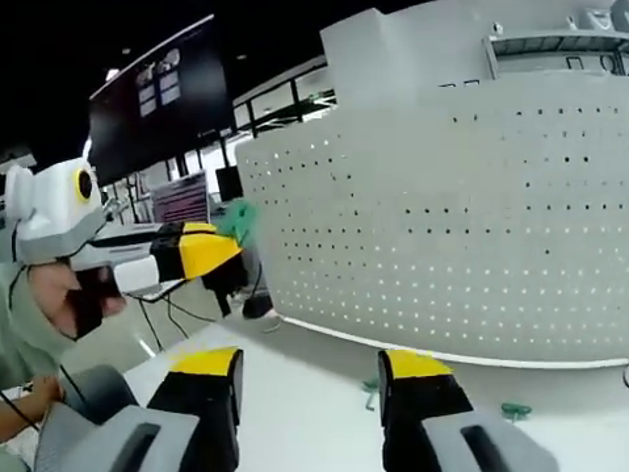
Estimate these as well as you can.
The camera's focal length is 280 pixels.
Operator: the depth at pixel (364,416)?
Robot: 30 centimeters
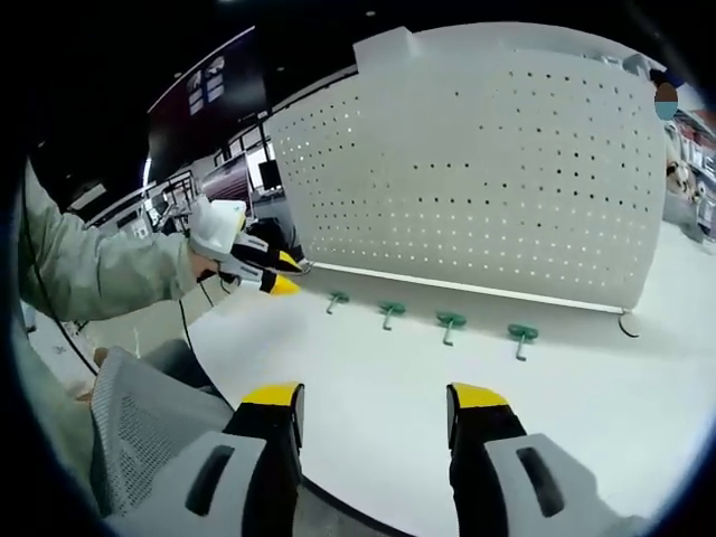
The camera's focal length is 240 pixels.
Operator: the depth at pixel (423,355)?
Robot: 28 centimeters
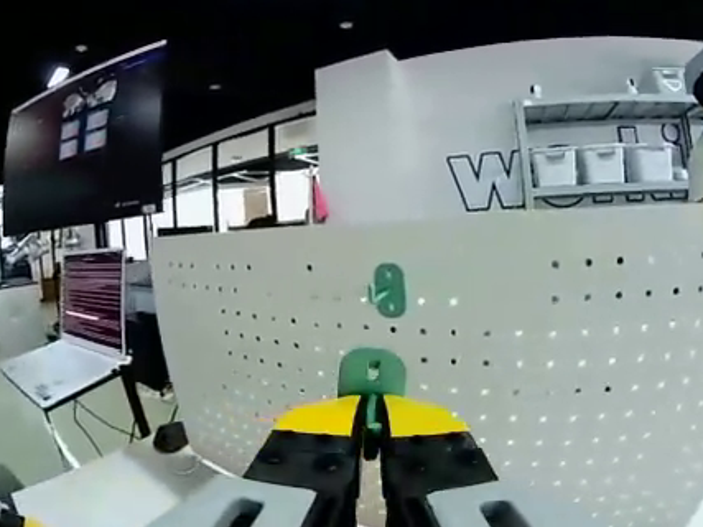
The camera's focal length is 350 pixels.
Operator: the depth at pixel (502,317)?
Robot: 24 centimeters
